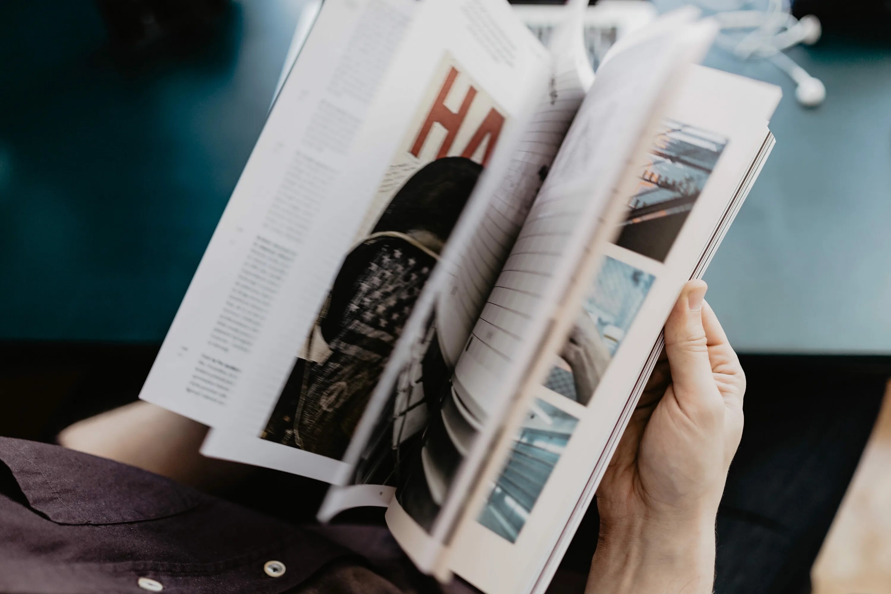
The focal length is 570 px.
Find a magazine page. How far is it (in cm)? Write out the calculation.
Position in the image: (534, 290)
Edge pixels: (404, 548), (676, 31)
Apparent span = √((676 − 404)² + (548 − 31)²) = 584 px
Real span ≈ 26.5 cm
Distance from the camera = focal length × real span ÷ apparent span = 570 × 26.5 ÷ 584 = 25.9 cm
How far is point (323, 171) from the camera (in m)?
0.302
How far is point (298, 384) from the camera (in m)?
0.329
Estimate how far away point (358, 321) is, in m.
0.330
